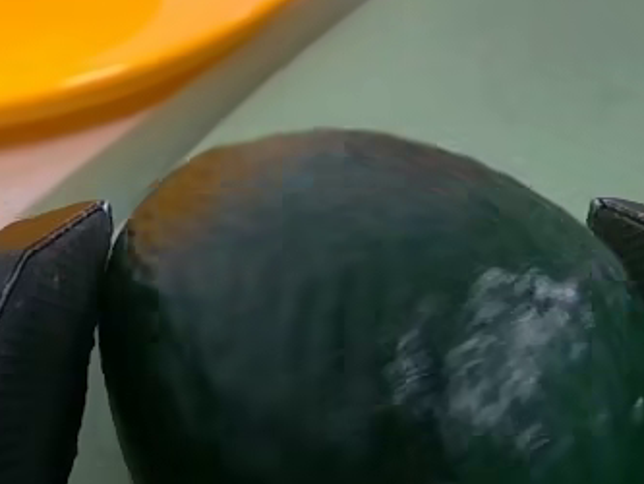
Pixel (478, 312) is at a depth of 6.8 centimeters.
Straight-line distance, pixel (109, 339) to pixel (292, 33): 13.4 centimeters.
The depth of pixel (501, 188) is 8.3 centimeters.
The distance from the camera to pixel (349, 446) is 6.5 centimeters.
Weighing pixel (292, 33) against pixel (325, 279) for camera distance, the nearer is pixel (325, 279).
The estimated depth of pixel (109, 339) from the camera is 8.4 centimeters.
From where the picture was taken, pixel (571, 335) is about 6.9 centimeters away.
